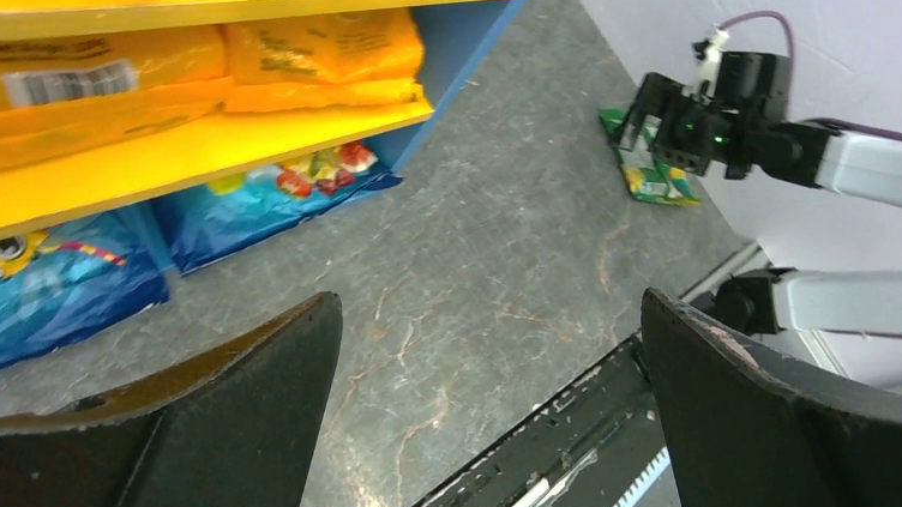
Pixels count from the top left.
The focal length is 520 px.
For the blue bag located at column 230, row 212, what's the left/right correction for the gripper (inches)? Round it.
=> 8 in left
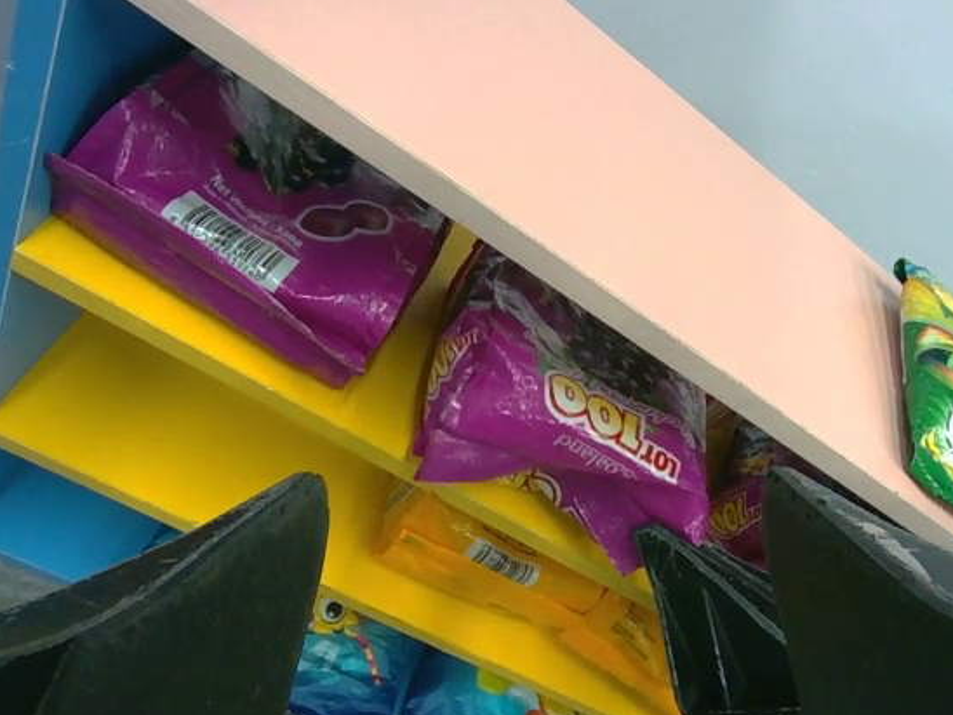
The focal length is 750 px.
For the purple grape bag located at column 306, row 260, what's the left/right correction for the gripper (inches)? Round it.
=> 4 in left
